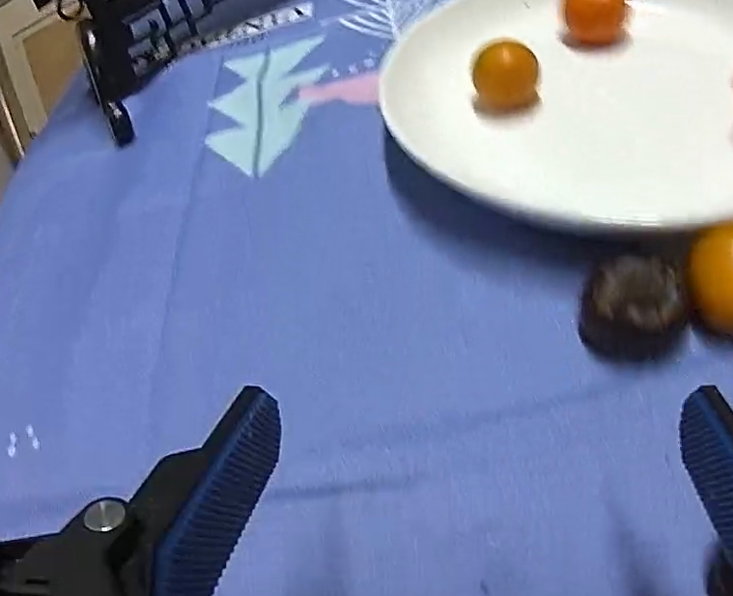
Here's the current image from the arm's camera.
Checking the spot at (491, 503) against the spot at (677, 595), the farther from the camera turns out to be the spot at (491, 503).
The scene depth at the spot at (549, 577) is 16 cm.
From the camera's viewpoint, the farther of the spot at (638, 12) and the spot at (418, 224) is the spot at (638, 12).
Looking through the camera, the spot at (619, 27) is about 30 cm away.
In this image, the depth of the spot at (457, 386) is roughly 22 cm.
The distance from the spot at (491, 503) to the spot at (549, 577) is 3 cm.
